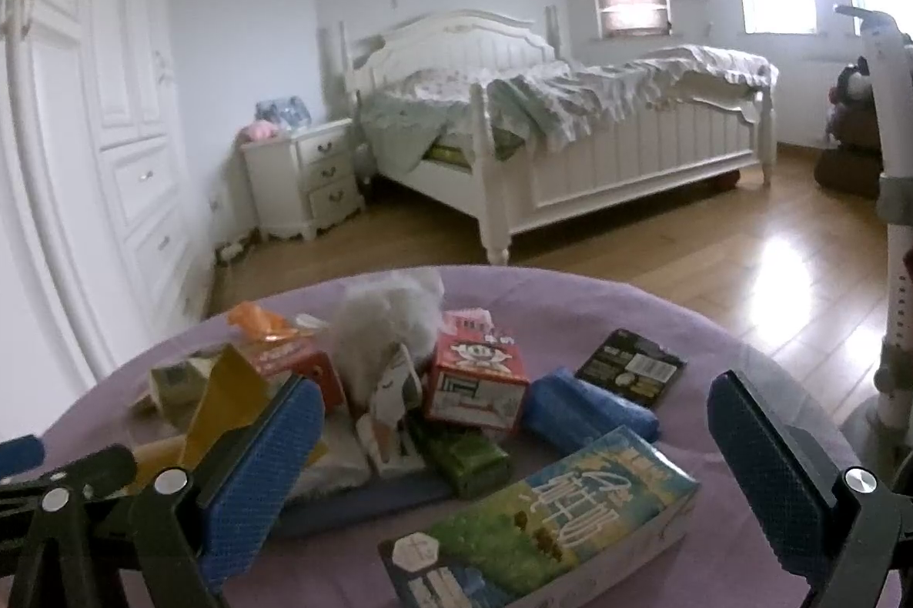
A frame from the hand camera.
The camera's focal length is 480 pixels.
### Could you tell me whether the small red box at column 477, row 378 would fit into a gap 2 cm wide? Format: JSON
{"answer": false}

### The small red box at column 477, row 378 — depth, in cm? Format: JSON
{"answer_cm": 23.2}

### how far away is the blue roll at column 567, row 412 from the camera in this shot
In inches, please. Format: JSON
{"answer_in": 9.3}

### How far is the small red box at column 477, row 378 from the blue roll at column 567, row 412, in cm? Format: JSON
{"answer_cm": 5.1}

